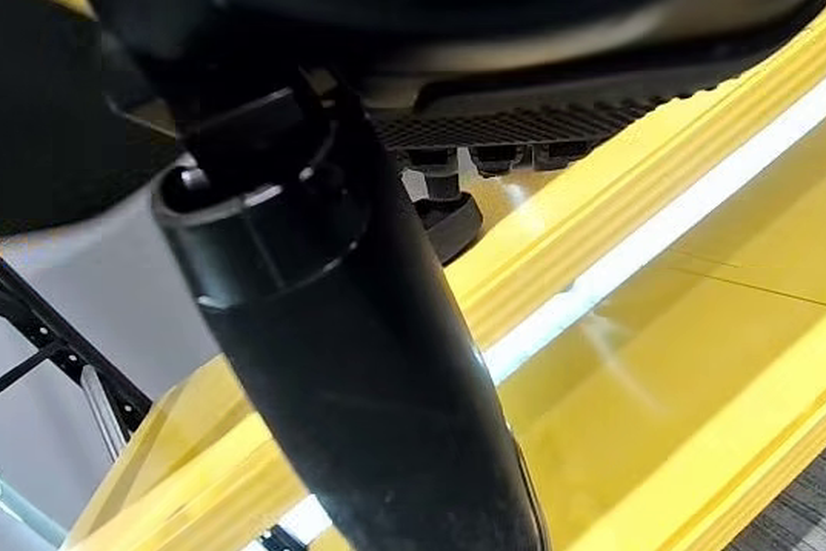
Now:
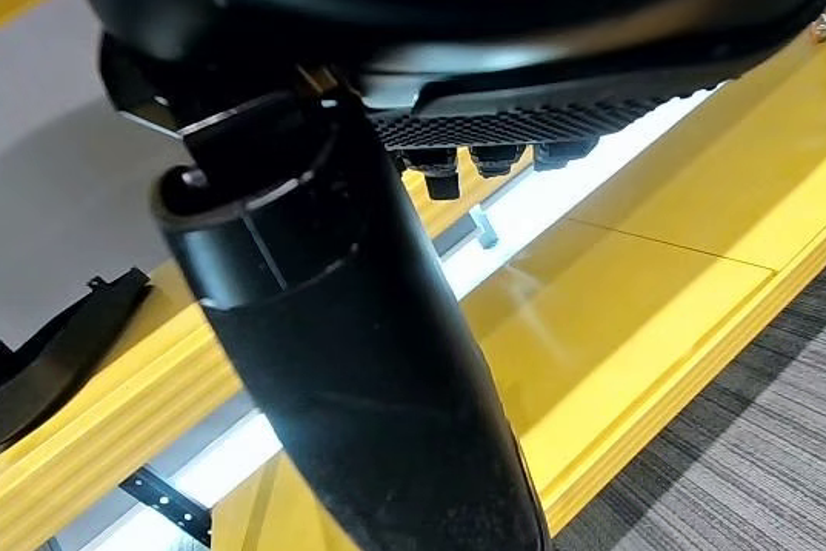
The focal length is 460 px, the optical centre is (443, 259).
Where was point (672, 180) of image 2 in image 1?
[768, 226]
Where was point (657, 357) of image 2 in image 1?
[774, 414]
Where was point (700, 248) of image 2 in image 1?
[811, 297]
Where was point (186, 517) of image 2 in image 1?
out of view
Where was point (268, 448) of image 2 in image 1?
hidden
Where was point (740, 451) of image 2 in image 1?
out of view
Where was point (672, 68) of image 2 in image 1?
on the gripper
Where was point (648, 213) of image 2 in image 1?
[744, 260]
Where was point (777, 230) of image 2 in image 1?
out of view
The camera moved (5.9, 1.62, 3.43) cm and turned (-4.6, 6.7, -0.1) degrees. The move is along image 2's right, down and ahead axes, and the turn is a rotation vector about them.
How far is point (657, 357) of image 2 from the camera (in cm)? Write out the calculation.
Match in image 1: (774, 414)
Lens distortion: small
Without the rotation = (774, 414) rotated by (4.6, -6.7, 0.1) degrees = (692, 365)
Shift in x = 692 - 657 = 35 px
Pixels from centre = 692 - 443 = 249 px
Depth = (focal length * move right - pixels from centre * move ahead) / shift = (460 * 5.9 - 249 * 3.43) / 35 = (2714 - 854.07) / 35 = 1859.93 / 35 = 53.1 cm
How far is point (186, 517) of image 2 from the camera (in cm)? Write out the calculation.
Match in image 1: out of view, so can't triangulate
Estimated depth ≈ 80.5 cm
